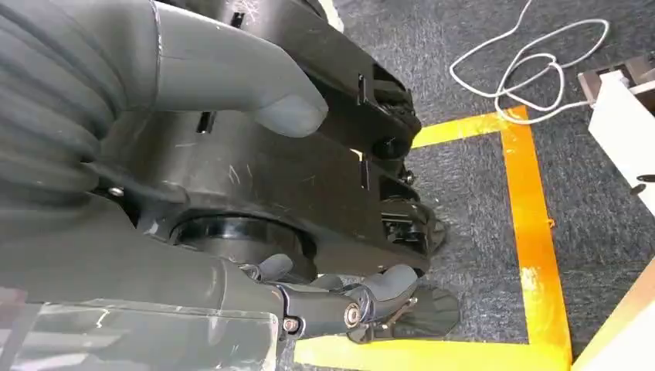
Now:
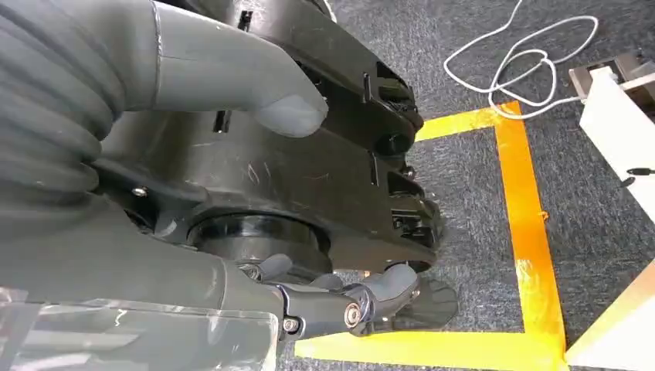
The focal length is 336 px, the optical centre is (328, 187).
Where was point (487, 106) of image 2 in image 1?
[493, 110]
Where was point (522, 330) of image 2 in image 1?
[526, 341]
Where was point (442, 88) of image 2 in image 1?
[447, 93]
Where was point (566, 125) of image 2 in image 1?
[575, 130]
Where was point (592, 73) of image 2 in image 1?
[602, 76]
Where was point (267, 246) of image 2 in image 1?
[248, 249]
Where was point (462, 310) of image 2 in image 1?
[464, 319]
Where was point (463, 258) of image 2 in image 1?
[466, 266]
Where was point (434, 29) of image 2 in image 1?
[440, 34]
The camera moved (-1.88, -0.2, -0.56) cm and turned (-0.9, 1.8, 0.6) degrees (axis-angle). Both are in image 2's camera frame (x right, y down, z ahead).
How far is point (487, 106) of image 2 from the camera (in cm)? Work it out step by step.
Same point in image 1: (493, 110)
Lens distortion: small
Without the rotation = (493, 110) rotated by (0.9, -1.8, -0.6) degrees = (480, 104)
Parallax in x = 480 - 487 = -7 px, too small to triangulate
Estimated depth: about 80.6 cm
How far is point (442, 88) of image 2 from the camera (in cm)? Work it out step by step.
Same point in image 1: (447, 93)
Lens distortion: small
Without the rotation = (447, 93) rotated by (0.9, -1.8, -0.6) degrees = (435, 87)
Parallax in x = 435 - 442 = -7 px, too small to triangulate
Estimated depth: about 88.9 cm
